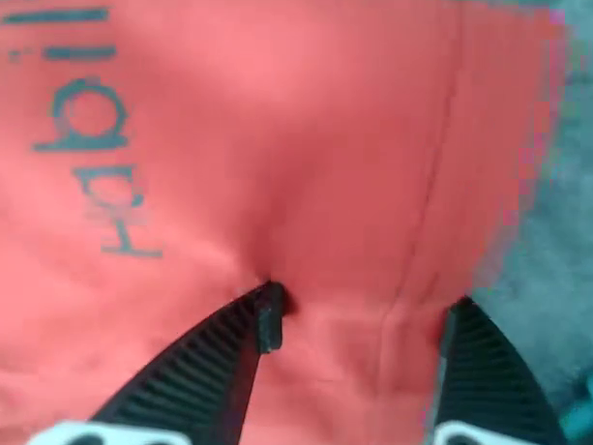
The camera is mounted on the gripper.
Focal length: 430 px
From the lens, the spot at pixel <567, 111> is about 9cm away.
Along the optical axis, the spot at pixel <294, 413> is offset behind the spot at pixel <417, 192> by 5cm.
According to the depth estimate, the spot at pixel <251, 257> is 12cm from the camera.
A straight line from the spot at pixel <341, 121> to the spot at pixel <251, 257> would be 5cm long.
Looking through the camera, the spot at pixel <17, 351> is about 15cm away.
